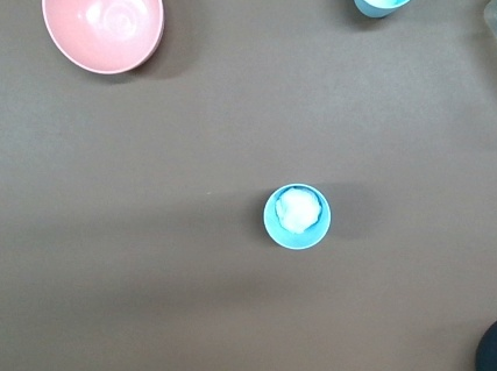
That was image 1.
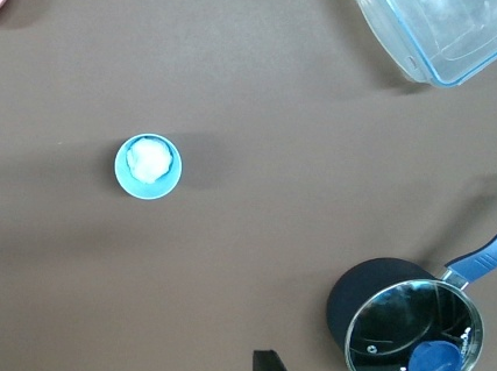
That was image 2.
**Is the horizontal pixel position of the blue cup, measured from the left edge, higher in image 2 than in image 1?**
no

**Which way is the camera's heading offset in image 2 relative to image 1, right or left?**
right

